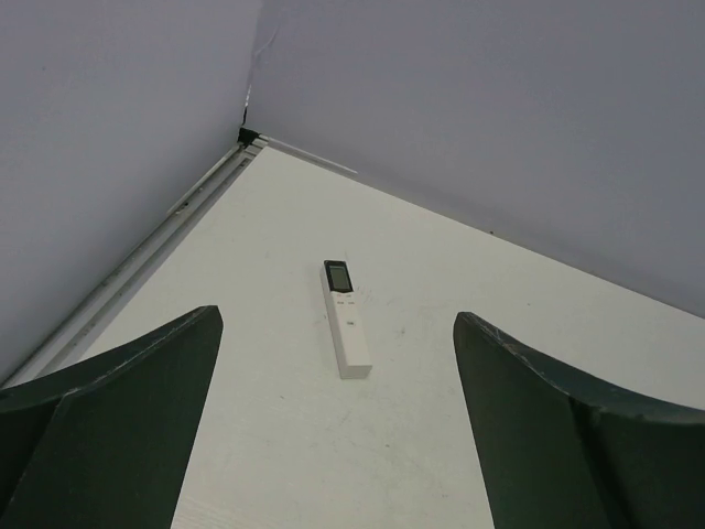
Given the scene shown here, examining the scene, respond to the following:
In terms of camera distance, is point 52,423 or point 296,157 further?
point 296,157

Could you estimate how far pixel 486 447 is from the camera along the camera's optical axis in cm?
11.3

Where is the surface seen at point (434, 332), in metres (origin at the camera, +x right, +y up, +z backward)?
(0.104, -0.077, -0.533)

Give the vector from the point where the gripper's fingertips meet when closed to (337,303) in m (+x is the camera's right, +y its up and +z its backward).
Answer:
(-0.009, -0.022, -0.342)

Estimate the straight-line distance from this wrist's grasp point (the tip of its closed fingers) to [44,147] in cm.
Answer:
31.6

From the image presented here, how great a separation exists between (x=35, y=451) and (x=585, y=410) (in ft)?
0.277

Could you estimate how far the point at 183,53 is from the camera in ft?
1.561

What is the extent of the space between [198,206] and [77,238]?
7.98 inches

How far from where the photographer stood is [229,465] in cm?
35.7

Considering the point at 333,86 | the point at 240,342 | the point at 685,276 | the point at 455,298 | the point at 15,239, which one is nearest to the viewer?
the point at 15,239

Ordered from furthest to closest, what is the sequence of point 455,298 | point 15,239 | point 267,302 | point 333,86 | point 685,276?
1. point 685,276
2. point 333,86
3. point 455,298
4. point 267,302
5. point 15,239

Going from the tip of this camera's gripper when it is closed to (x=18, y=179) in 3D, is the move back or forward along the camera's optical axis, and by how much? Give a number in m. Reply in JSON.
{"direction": "forward", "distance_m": 0.169}

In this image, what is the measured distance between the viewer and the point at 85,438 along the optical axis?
0.250 feet

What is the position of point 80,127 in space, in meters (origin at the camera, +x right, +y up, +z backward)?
(-0.228, 0.120, -0.363)

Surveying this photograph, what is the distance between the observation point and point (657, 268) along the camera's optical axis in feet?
2.426

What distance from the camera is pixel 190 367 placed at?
0.124 meters

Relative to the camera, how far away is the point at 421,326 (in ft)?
1.753

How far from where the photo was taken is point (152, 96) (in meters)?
0.450

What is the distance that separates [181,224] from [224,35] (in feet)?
0.820

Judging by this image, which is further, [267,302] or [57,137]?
[267,302]

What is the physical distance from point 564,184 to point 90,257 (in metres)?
0.667

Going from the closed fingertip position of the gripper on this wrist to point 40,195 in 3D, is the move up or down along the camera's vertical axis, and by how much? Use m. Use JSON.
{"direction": "up", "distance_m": 0.077}

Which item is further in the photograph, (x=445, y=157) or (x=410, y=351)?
(x=445, y=157)

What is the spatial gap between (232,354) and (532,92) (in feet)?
1.754

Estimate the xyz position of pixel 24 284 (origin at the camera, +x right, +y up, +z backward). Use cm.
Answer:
(-27.9, -1.3, -36.6)

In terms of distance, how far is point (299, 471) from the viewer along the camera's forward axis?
370 millimetres

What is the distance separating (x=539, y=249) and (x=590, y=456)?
768 millimetres
